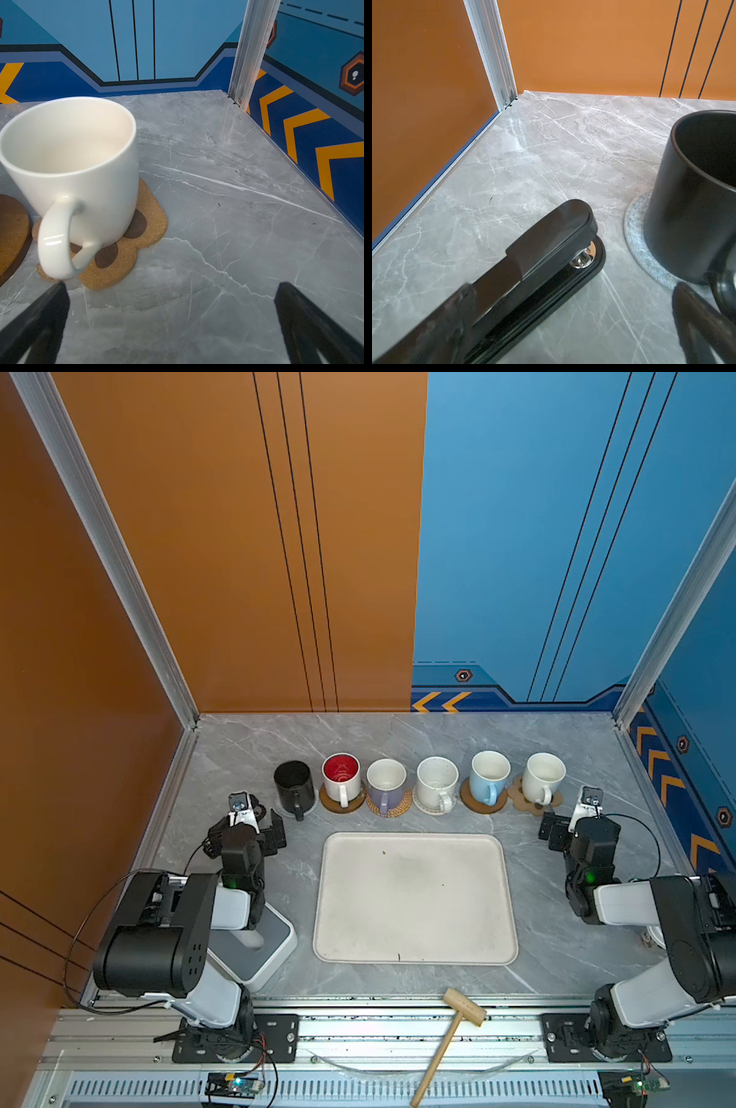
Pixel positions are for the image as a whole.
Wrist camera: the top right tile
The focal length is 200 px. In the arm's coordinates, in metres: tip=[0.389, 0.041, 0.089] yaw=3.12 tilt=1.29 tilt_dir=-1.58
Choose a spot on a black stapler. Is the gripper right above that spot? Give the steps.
Black stapler: at (542, 249)
Going straight down, the gripper lands at: (576, 339)
Error right in the picture: about -0.020 m
Error up in the picture: about 0.034 m
Picture right, in the arm's axes = (cos(yaw), sin(yaw)) = (cos(3.12), sin(3.12)) = (-1.000, 0.022)
Picture up, in the arm's axes = (-sin(yaw), cos(yaw)) = (-0.022, -1.000)
Move = error right * picture right + error up * picture up = -0.020 * (-1.000, 0.022) + 0.034 * (-0.022, -1.000) = (0.019, -0.034) m
Target = tip + move = (0.389, 0.041) + (0.019, -0.034) = (0.408, 0.007) m
Length of the move = sqrt(0.019^2 + (-0.034)^2) = 0.039 m
Lined up (within 0.02 m)? 0.039 >= 0.02, so no
